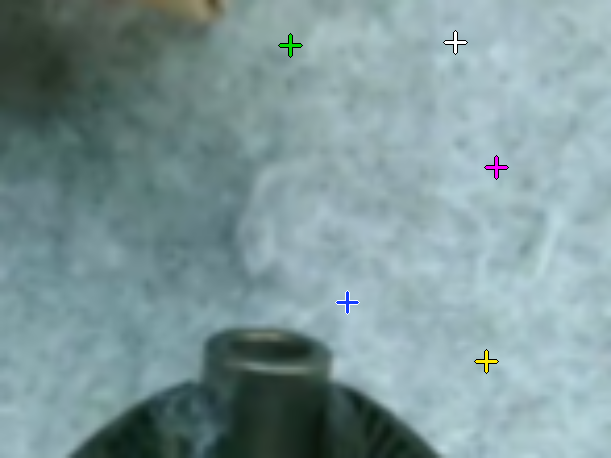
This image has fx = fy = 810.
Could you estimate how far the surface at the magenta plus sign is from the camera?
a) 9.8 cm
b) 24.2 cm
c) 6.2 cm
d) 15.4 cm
d
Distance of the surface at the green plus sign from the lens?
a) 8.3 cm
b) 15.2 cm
b
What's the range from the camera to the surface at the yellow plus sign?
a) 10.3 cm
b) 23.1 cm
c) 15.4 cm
c
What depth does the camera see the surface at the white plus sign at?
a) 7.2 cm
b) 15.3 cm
b
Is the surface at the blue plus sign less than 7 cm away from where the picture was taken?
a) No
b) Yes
a
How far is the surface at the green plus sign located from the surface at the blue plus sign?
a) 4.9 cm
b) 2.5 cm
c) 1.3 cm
a
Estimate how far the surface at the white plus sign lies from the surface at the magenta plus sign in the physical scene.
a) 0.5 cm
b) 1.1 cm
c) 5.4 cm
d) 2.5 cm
d
